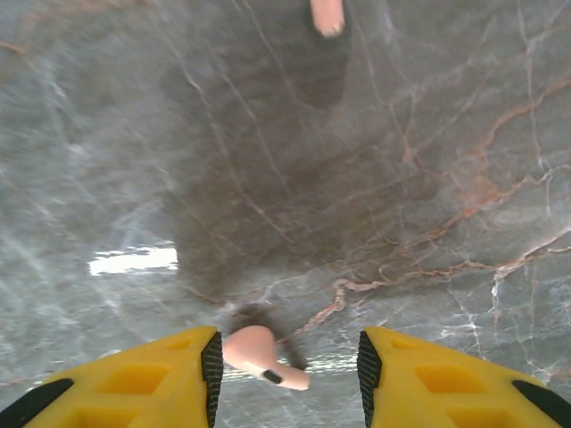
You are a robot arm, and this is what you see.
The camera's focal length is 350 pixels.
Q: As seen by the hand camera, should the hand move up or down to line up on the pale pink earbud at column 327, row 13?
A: Should be up.
